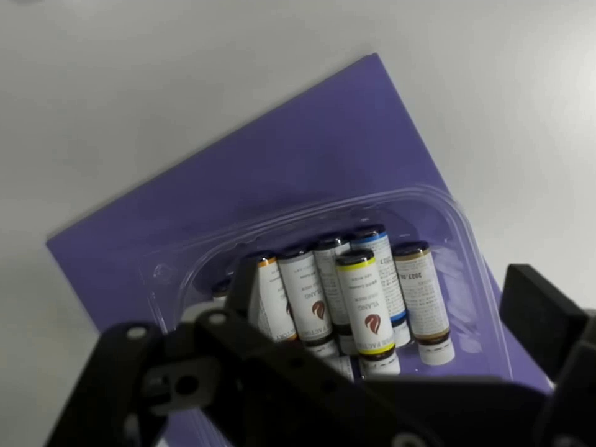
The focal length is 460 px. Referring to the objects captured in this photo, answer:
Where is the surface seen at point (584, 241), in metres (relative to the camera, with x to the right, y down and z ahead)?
(0.191, 0.012, 0.303)

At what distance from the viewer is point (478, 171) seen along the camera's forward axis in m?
0.300

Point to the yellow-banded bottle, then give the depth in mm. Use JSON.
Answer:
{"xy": [368, 305], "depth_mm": 267}

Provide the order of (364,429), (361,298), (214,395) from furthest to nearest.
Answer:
(361,298), (214,395), (364,429)

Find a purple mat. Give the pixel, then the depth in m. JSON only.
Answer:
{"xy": [327, 155], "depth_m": 0.303}

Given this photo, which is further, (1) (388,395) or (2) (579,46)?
(2) (579,46)

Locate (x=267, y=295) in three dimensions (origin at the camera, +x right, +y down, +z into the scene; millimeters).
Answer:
(-19, 47, 293)

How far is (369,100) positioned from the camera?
0.974 feet

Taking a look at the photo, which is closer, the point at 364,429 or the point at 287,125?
the point at 364,429

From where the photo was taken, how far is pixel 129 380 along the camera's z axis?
0.092m

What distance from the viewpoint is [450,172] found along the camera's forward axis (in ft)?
0.988

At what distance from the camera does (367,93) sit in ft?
0.972

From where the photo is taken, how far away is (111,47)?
0.979 feet

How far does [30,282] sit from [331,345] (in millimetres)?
216

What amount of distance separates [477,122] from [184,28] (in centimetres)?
19.9

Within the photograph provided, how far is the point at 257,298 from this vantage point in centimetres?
14.7

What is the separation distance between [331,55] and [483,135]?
112mm

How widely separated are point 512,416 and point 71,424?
81 millimetres

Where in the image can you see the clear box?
(460, 291)

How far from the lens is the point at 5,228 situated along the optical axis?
12.53 inches
